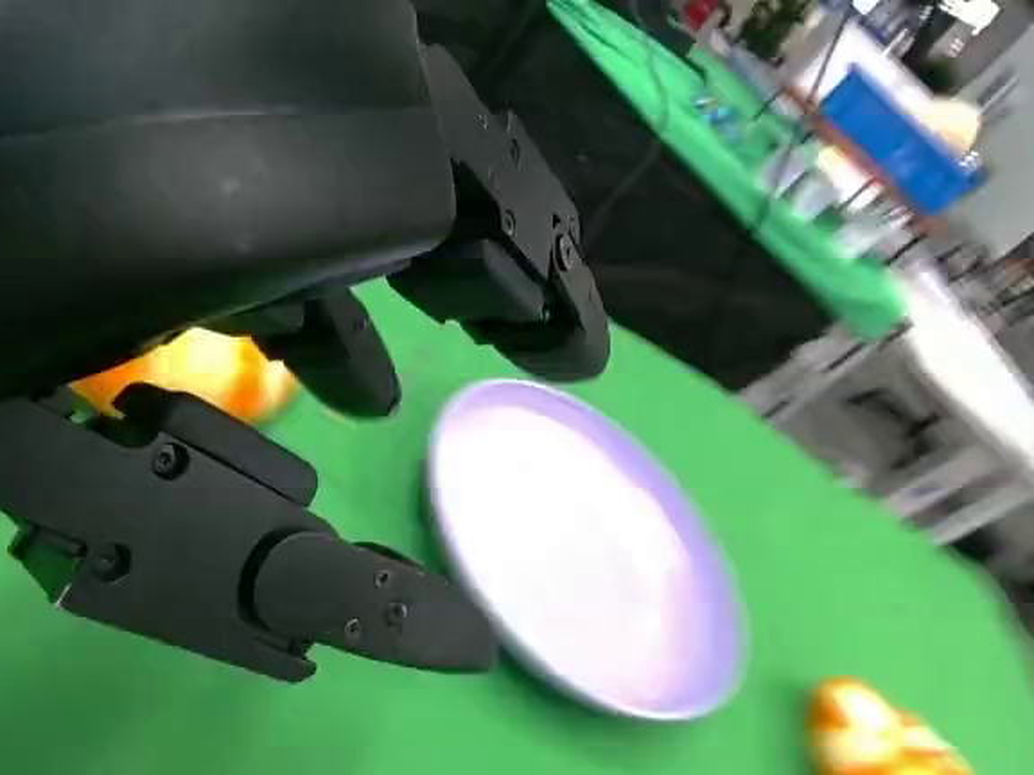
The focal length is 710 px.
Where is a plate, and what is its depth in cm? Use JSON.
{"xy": [605, 574], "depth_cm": 37.4}
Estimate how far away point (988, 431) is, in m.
1.105
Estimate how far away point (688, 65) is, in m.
1.134
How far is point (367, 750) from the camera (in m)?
0.242
